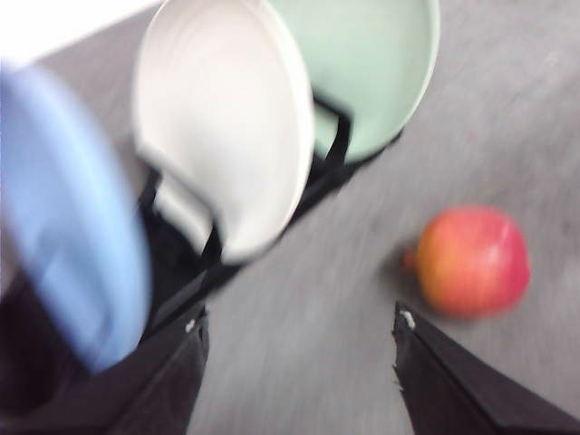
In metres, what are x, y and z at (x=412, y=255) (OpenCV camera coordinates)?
(0.088, 0.030, 0.328)

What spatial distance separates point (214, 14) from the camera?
0.314 m

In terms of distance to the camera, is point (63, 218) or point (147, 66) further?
point (147, 66)

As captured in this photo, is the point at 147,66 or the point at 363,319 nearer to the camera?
the point at 363,319

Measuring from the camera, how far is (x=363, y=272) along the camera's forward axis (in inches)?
14.13

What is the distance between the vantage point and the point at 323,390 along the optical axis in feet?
0.982

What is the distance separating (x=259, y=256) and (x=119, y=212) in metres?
0.179

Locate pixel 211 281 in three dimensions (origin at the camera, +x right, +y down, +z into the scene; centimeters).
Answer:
(-7.4, 5.3, 33.9)

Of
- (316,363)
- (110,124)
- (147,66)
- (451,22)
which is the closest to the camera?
(316,363)

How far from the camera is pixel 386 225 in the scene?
0.389m

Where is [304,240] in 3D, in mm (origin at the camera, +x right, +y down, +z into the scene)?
(2, 22, 383)

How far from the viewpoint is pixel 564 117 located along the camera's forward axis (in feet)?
1.523

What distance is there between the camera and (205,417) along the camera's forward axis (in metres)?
0.290

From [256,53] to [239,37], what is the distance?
0.072 ft

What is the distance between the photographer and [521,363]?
1.002 feet

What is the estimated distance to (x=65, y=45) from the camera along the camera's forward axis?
0.603 m

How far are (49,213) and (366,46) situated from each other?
314 millimetres

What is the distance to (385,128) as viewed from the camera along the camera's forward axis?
0.379 metres

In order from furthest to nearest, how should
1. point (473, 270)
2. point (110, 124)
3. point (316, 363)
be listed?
point (110, 124)
point (316, 363)
point (473, 270)

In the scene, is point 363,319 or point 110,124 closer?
point 363,319

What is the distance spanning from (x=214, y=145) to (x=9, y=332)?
0.694ft

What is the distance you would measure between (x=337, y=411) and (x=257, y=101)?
0.233 metres

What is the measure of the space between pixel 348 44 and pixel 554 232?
0.260 m
